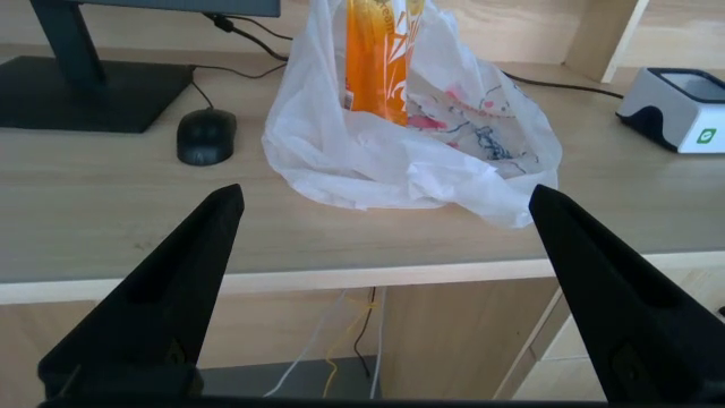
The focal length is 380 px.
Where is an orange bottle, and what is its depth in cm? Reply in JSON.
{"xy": [383, 20], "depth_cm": 30.9}
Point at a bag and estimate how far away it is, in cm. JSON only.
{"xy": [419, 171], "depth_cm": 24.1}
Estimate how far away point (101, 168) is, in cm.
32.8
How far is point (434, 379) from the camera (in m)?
0.65
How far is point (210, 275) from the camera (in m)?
0.10
